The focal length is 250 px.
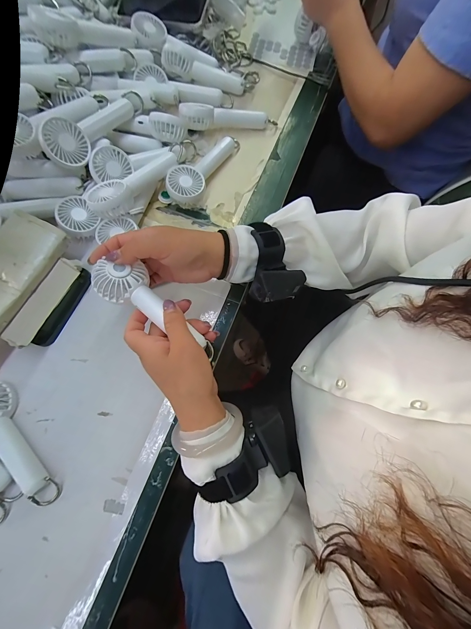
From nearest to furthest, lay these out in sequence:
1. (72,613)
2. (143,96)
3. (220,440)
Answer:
(220,440) < (72,613) < (143,96)

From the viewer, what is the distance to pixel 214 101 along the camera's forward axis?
457 mm

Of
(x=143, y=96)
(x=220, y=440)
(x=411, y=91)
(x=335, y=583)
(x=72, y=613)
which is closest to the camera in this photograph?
(x=335, y=583)

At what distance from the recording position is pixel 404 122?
0.383 m

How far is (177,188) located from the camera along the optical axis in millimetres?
376

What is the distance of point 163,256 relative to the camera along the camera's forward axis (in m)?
0.267

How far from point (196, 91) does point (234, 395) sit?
0.554m

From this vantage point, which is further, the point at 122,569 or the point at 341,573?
the point at 122,569

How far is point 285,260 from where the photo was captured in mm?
311

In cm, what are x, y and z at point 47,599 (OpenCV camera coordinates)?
(-19.6, 29.7, 26.4)

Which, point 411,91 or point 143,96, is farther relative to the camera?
point 143,96

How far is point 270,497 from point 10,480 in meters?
0.286

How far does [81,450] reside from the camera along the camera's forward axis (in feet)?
1.000

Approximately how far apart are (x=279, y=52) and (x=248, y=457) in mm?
716

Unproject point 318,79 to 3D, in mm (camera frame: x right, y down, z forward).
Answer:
(159, -451, 488)

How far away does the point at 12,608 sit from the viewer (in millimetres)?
264

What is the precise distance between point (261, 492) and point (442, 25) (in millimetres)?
587

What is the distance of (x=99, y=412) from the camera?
0.321 metres

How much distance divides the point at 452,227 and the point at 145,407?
1.264 ft

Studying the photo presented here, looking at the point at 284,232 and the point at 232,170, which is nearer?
the point at 284,232

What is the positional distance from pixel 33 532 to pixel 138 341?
255 mm

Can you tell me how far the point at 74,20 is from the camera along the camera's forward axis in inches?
14.22

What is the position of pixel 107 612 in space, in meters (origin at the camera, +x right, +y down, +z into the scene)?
(-0.135, 0.314, 0.267)
